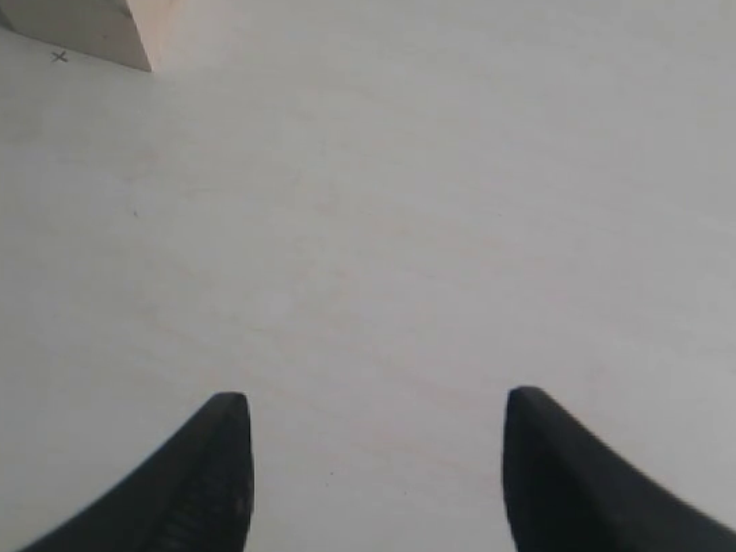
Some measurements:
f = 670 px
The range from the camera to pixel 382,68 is 0.394 m.
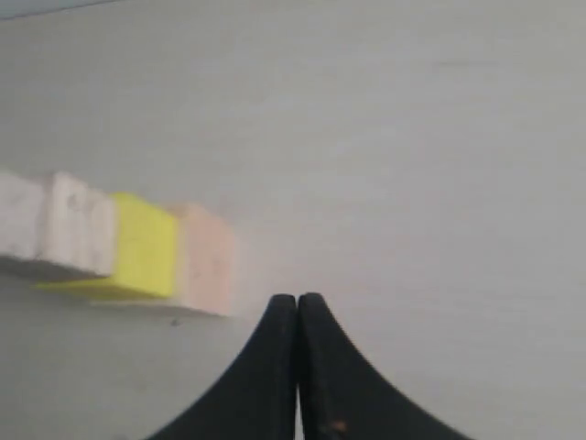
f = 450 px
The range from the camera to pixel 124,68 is 0.510 m.
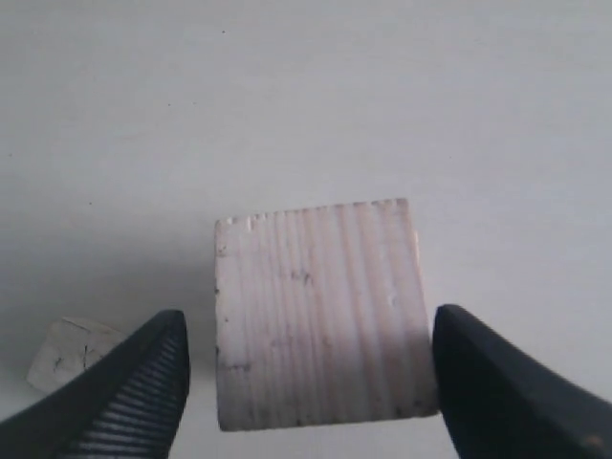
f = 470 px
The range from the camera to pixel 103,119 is 0.352 m.
